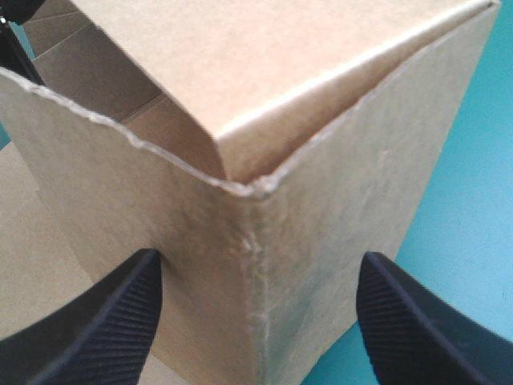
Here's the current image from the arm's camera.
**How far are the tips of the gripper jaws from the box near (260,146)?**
The box near (260,146) is 0.051 m away.

